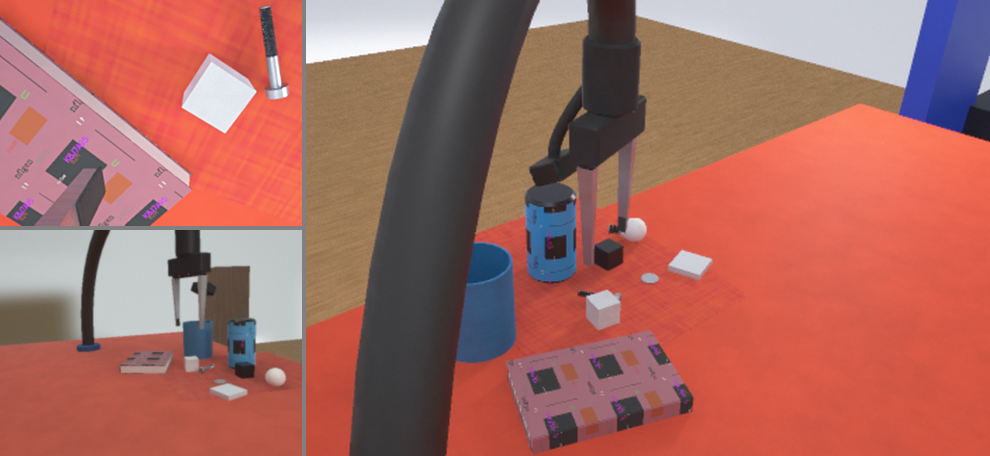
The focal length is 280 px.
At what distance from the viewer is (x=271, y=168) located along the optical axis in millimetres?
203

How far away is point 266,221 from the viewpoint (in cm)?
22.1

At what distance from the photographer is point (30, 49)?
0.634 ft

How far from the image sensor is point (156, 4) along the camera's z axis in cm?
17.7

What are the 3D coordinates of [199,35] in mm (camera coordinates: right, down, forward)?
(31, -49, 179)

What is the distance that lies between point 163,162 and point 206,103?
0.203ft

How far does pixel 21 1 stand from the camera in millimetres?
190

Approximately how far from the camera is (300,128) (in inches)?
7.44

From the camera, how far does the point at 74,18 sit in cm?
18.8

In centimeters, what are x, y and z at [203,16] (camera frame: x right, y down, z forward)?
(3.3, -5.9, 17.5)

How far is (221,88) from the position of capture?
6.19 inches

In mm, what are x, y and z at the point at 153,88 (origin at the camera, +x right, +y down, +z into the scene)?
(2, -16, 196)

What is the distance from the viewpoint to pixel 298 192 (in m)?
0.207
